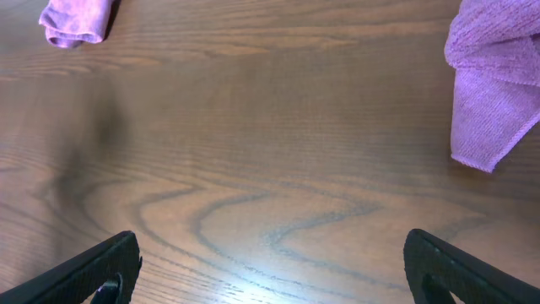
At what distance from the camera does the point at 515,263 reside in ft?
0.669

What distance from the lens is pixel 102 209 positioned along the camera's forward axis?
36.9 cm

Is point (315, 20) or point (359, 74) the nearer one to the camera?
point (359, 74)

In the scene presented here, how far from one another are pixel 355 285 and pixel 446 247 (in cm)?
18.7

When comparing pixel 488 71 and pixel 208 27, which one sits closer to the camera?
pixel 488 71

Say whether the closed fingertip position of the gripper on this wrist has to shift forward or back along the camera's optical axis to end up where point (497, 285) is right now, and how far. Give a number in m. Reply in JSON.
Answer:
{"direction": "back", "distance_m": 0.036}

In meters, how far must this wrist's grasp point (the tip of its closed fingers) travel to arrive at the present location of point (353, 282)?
0.181

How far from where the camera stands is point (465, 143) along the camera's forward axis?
0.220 metres

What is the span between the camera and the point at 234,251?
0.287 metres

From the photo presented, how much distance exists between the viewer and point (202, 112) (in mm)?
354

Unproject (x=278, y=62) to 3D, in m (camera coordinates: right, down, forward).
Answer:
(0.014, -0.108, 0.334)

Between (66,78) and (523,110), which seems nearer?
(523,110)

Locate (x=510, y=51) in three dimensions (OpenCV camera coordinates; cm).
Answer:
(18.8, -7.7, 21.1)

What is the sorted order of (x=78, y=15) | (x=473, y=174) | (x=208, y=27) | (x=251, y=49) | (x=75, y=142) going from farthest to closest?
(x=78, y=15)
(x=75, y=142)
(x=208, y=27)
(x=251, y=49)
(x=473, y=174)

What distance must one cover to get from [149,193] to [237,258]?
14.7 cm

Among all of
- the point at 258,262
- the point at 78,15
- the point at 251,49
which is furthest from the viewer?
the point at 78,15

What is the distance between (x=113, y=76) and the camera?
444mm

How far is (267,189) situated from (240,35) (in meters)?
0.214

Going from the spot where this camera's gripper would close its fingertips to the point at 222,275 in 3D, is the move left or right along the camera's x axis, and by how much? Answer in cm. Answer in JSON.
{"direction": "left", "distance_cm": 4.7}

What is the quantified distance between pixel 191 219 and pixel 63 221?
0.722 ft

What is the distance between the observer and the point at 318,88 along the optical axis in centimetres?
30.5

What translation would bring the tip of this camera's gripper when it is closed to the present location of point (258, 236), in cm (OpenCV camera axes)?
(-0.9, 5.4, 18.7)

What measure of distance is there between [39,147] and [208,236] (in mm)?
376

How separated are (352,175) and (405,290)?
0.106m

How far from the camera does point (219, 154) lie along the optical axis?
0.327 meters

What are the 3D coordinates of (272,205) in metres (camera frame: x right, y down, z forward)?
(0.005, 0.057, 0.286)

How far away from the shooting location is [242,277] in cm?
27.5
